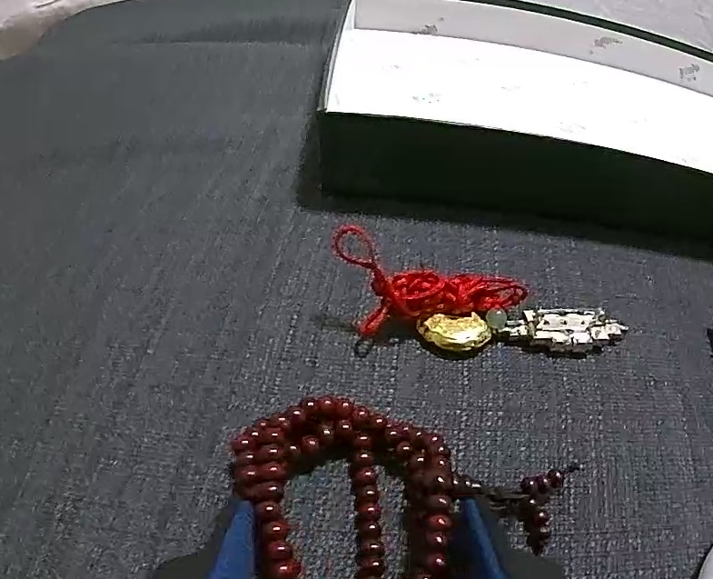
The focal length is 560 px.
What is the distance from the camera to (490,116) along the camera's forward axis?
0.883 ft

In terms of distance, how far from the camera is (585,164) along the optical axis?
0.629 feet

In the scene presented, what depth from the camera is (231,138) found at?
0.795 feet

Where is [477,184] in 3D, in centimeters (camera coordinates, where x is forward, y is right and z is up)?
(20.5, 4.5, 4.0)

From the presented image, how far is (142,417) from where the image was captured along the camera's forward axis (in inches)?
5.49

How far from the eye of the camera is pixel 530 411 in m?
0.148

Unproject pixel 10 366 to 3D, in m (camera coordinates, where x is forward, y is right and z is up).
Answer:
(0.149, -0.107, -0.020)

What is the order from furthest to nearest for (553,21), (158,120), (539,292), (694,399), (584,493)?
(553,21)
(158,120)
(539,292)
(694,399)
(584,493)

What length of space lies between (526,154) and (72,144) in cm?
20.4

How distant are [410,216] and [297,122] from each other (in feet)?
0.281

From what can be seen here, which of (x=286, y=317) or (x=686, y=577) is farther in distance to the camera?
(x=286, y=317)

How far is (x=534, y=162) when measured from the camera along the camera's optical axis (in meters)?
0.195

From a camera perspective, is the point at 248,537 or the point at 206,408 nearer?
the point at 248,537

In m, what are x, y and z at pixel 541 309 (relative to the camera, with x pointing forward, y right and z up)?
(0.176, 0.060, -0.005)

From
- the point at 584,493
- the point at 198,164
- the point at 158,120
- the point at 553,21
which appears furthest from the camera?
the point at 553,21

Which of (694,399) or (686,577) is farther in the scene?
(694,399)

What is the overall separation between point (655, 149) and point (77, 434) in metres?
0.297

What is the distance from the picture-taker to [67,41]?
39.6cm

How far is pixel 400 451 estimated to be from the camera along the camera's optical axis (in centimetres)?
13.2

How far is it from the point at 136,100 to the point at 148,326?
168 mm

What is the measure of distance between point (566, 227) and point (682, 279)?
5.2 cm

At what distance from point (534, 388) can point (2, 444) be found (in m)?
0.153

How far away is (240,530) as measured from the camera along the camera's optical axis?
99mm
